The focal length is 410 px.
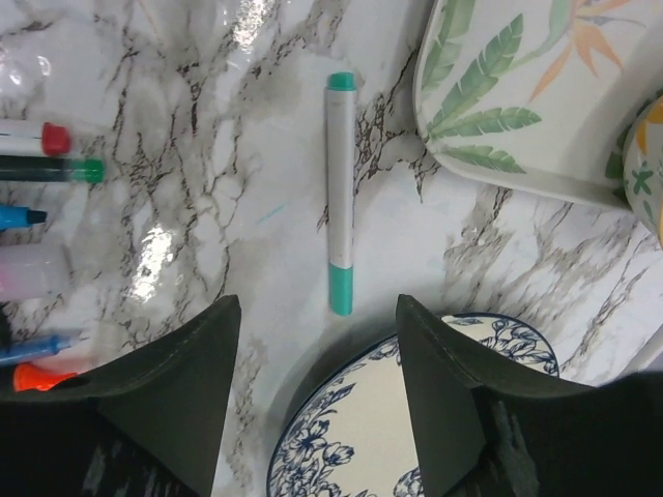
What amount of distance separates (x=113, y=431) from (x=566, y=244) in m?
0.280

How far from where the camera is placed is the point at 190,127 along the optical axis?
170 millimetres

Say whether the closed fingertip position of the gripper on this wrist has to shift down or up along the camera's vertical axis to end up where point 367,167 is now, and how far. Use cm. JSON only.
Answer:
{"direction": "up", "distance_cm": 6.1}

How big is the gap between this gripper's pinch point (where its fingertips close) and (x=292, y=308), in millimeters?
77

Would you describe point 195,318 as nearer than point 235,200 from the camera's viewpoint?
Yes

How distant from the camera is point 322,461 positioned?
27.2 cm

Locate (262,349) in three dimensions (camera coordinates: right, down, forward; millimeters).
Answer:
(-40, 56, 229)

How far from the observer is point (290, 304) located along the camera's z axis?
0.222 meters

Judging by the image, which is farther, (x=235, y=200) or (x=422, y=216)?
(x=422, y=216)

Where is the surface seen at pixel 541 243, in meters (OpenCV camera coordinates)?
(0.133, -0.004, 0.260)

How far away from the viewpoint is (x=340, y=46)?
0.174m

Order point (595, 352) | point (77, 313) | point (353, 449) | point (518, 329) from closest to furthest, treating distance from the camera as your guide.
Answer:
point (77, 313)
point (518, 329)
point (353, 449)
point (595, 352)

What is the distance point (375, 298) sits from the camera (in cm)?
23.8

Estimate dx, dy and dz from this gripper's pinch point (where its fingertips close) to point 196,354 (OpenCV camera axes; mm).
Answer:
(-27, 5, -51)

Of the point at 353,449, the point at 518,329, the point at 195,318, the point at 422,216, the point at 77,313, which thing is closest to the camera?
the point at 195,318

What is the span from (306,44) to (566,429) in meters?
0.169

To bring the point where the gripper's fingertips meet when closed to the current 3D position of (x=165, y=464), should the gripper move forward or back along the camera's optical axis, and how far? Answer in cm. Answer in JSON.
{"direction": "back", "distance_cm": 6.9}

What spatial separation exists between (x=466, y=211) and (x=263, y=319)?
129 millimetres

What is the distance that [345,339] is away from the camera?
244 millimetres

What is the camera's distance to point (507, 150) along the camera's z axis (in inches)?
8.55

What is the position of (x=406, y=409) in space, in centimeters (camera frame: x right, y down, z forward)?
(4.9, 10.9, 27.7)

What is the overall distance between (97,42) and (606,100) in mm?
248

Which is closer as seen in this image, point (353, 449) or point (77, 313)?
point (77, 313)

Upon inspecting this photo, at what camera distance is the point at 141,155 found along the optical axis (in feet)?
0.555

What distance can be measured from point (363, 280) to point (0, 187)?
0.169 metres

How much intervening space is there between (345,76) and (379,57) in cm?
2.1

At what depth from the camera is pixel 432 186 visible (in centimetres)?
21.8
